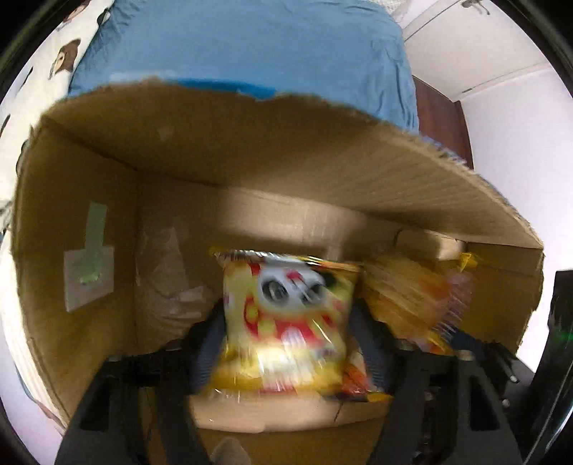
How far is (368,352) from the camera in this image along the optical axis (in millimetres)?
86

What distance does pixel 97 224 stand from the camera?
3.03 inches

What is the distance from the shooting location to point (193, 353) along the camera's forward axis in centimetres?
7.0

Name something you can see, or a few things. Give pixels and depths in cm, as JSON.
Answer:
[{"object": "dark reddish-brown wooden board", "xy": [444, 118], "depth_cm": 116.6}]

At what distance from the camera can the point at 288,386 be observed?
11.0 cm

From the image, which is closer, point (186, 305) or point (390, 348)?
point (390, 348)

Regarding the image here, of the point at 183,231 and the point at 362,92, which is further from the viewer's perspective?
the point at 362,92

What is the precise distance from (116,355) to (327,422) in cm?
22.5

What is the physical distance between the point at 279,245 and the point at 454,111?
2095 mm

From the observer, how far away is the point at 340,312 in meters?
0.112

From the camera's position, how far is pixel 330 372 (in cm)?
11.4

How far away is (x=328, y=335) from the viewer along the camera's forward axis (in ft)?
0.366

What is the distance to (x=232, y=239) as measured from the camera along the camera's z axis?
141 millimetres

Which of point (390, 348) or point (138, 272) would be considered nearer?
point (390, 348)

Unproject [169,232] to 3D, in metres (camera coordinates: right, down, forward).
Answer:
(-0.078, -0.008, 0.130)

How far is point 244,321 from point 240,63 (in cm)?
64.0

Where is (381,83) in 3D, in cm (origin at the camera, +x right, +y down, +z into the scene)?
(29.1, -49.1, 49.5)

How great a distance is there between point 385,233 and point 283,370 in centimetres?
13.1
